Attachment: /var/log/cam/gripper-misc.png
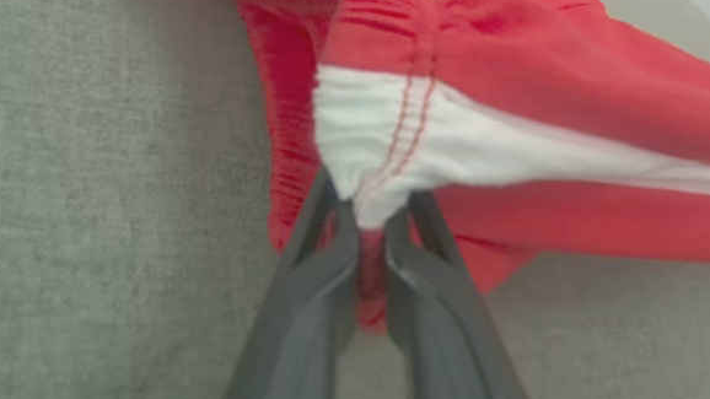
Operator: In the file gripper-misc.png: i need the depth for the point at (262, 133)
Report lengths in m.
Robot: 0.150
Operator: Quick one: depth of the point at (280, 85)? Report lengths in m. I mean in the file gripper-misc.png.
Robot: 0.143
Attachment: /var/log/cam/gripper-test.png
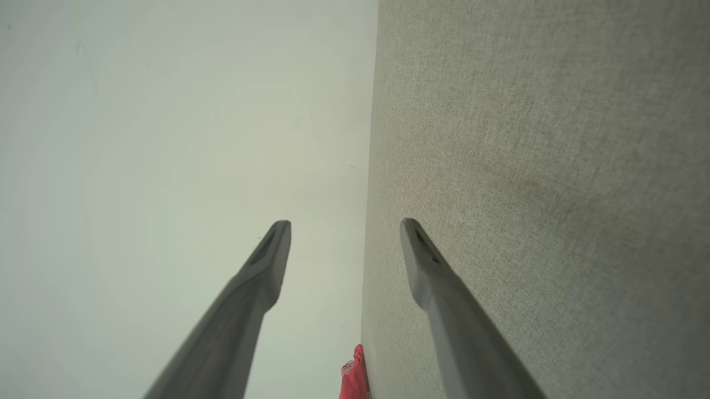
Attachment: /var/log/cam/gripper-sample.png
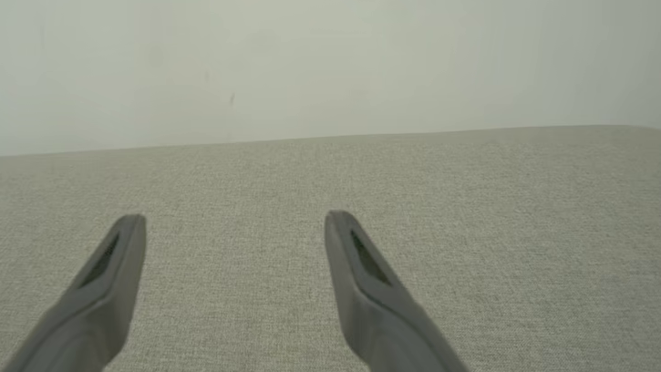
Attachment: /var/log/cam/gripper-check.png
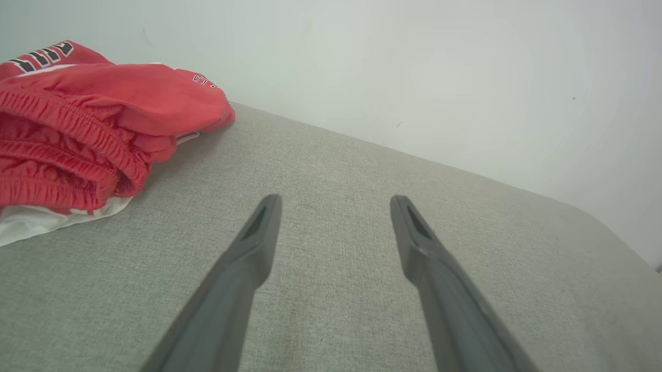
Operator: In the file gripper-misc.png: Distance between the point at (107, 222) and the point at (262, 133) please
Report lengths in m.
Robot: 0.047
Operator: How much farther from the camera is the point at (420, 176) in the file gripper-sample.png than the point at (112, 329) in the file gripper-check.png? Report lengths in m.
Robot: 0.237
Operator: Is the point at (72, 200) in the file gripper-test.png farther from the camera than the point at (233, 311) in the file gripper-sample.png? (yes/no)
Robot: yes
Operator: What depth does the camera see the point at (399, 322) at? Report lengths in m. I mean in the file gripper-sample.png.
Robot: 0.081
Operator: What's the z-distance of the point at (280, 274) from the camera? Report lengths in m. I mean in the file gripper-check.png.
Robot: 0.212
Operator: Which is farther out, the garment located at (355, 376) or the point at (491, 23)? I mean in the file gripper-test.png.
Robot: garment located at (355, 376)
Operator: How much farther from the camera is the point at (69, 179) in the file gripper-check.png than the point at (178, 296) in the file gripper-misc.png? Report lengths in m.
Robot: 0.056
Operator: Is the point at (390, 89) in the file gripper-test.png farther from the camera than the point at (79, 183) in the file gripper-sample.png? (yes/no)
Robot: no
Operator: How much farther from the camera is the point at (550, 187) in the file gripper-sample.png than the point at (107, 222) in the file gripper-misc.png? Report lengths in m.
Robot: 0.254
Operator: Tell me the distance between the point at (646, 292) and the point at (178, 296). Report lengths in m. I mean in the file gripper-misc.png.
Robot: 0.172
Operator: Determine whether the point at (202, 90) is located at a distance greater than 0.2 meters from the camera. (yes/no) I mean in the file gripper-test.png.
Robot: yes
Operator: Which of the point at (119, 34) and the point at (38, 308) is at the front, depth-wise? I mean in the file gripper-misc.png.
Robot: point at (38, 308)
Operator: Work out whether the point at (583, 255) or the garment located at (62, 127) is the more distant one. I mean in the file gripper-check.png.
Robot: point at (583, 255)
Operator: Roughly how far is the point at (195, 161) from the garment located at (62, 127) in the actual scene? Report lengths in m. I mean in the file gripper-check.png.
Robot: 0.129
